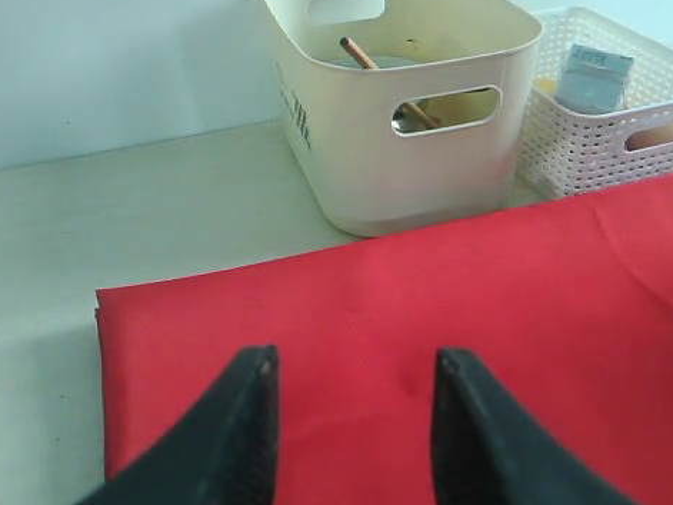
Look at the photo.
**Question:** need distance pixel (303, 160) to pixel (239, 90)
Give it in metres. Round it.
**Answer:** Estimated: 0.14 metres.

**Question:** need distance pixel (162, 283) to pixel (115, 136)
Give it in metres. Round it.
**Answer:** Estimated: 0.25 metres.

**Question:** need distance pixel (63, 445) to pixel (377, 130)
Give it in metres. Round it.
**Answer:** Estimated: 0.26 metres.

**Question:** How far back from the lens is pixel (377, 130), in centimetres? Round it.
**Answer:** Looks like 46 centimetres.

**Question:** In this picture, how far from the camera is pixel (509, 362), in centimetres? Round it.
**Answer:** 42 centimetres.

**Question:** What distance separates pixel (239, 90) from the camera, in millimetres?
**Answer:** Pixel (239, 90) sits about 672 millimetres away.

